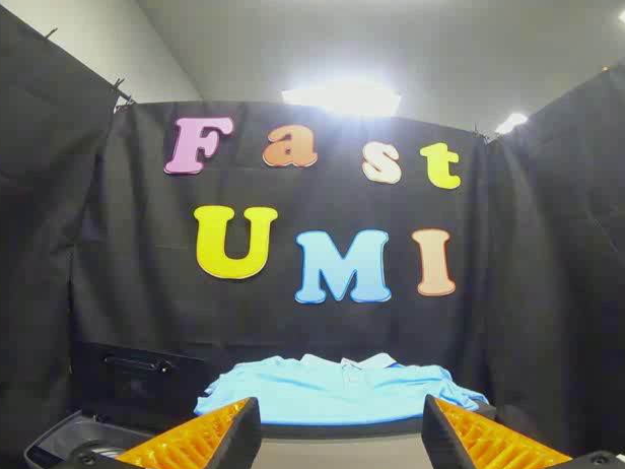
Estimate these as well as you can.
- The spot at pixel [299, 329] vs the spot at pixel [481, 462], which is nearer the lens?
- The spot at pixel [481, 462]
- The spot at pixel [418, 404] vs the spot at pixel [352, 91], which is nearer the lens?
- The spot at pixel [418, 404]
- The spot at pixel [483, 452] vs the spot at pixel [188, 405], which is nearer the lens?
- The spot at pixel [483, 452]
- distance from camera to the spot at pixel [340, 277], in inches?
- 48 in
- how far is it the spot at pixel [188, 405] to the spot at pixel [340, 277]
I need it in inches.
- 31 in
